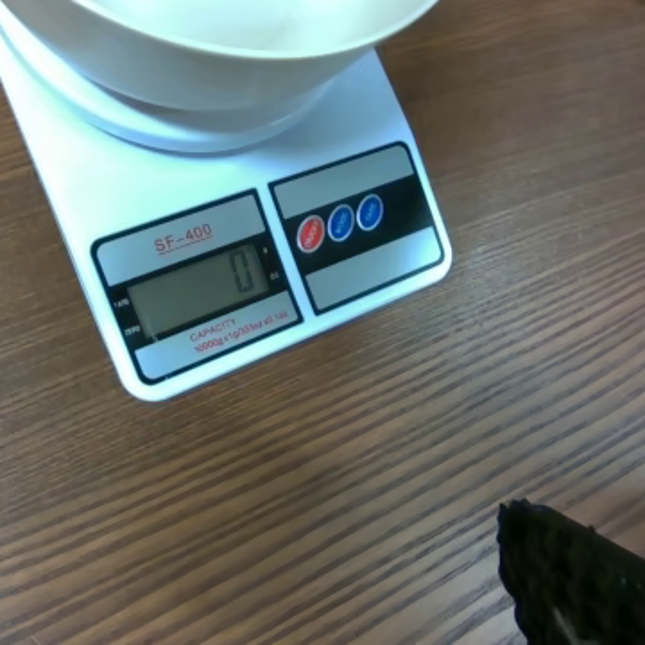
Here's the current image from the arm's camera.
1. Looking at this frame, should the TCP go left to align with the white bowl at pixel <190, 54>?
Yep.
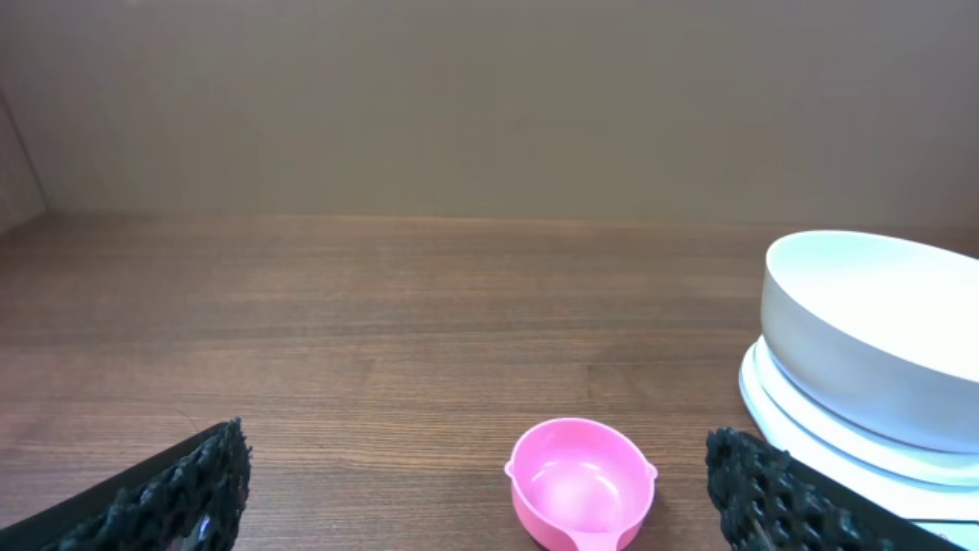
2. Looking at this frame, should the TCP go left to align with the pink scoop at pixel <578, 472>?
Nope.
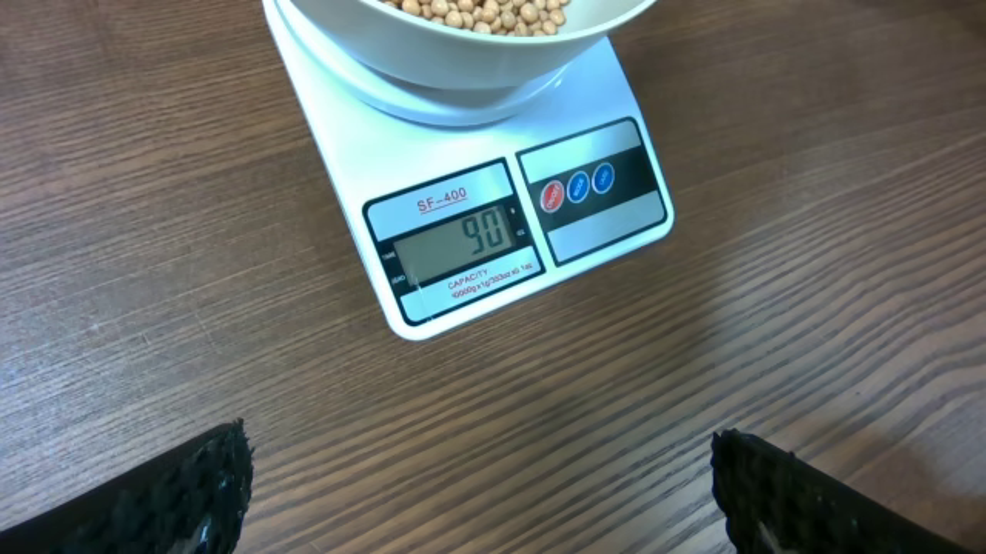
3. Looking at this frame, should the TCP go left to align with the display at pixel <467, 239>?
Yep.
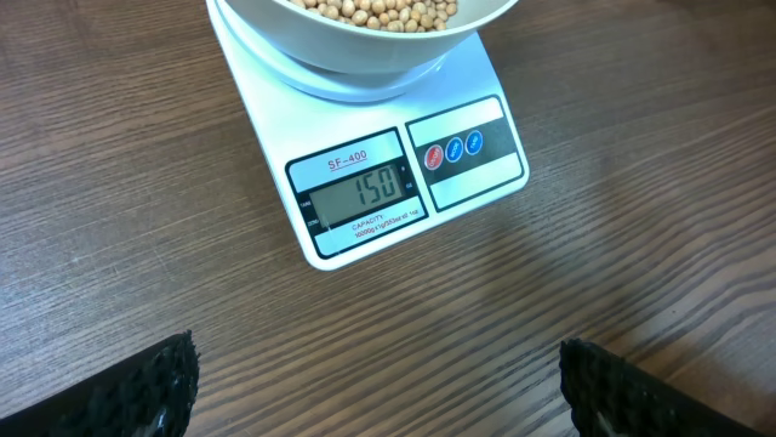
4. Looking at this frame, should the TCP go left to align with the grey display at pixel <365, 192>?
Yep.
